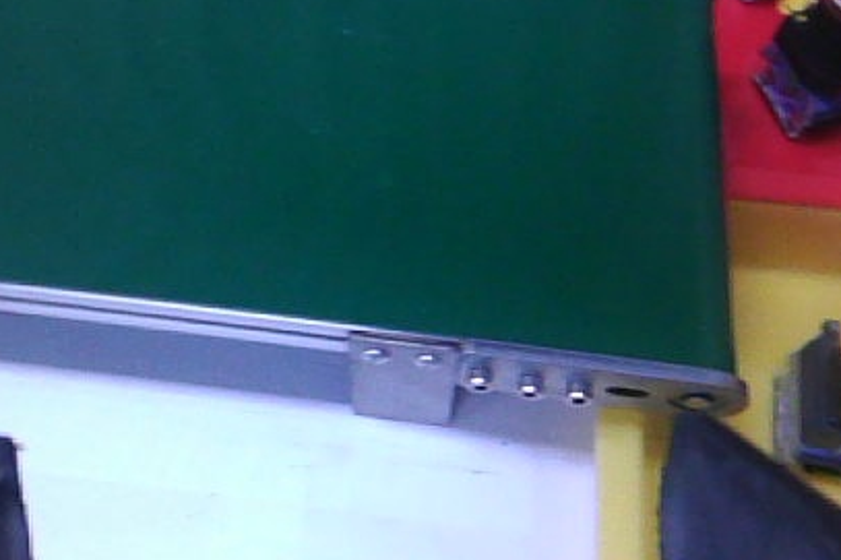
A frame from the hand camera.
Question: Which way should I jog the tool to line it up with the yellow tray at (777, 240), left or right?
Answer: Should be right.

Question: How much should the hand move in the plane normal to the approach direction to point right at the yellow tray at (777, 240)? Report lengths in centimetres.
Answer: Move the gripper 15.3 cm to the right and 6.2 cm down.

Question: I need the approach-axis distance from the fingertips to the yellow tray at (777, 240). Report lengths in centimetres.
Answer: Roughly 24.5 cm ahead of the tips.

